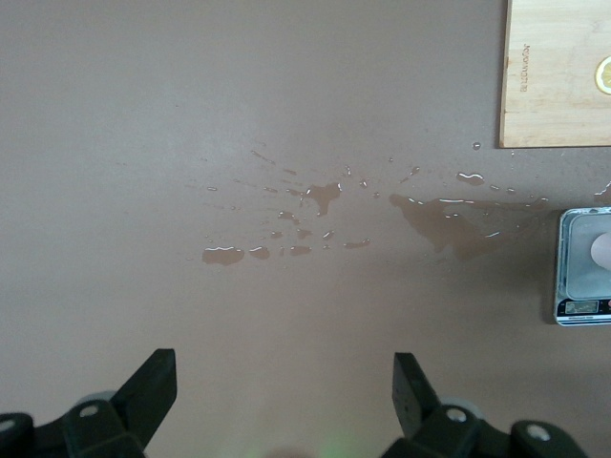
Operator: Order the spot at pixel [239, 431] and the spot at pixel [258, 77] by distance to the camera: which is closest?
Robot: the spot at pixel [258, 77]
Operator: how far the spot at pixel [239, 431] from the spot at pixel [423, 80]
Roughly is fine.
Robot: roughly 71 cm
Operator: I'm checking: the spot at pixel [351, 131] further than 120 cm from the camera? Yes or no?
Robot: no
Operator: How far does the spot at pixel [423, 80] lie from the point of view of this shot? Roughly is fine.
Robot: roughly 59 cm
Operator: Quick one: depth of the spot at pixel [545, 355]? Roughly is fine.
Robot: roughly 67 cm
